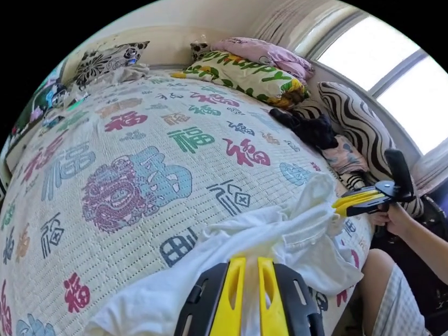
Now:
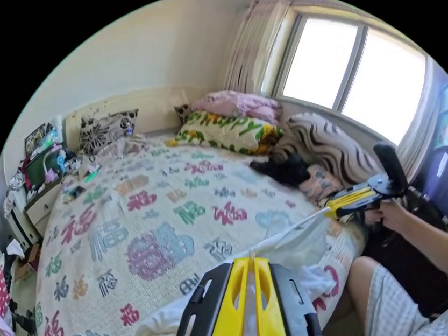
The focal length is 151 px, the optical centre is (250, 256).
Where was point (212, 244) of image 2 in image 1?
[221, 187]
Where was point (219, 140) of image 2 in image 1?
[236, 81]
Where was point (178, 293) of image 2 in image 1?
[157, 259]
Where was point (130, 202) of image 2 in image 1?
[110, 122]
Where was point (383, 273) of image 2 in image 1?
[401, 275]
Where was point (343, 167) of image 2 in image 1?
[375, 149]
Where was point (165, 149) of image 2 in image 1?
[170, 79]
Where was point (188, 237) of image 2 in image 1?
[184, 169]
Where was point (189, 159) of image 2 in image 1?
[197, 90]
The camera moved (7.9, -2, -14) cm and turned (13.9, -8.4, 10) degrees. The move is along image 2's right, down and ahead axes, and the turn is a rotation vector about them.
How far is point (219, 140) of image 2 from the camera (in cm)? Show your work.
In image 1: (236, 81)
Lens distortion: too large to triangulate
Depth: about 96.8 cm
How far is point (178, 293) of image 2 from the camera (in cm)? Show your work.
In image 1: (157, 259)
Lens distortion: too large to triangulate
Depth: about 31.8 cm
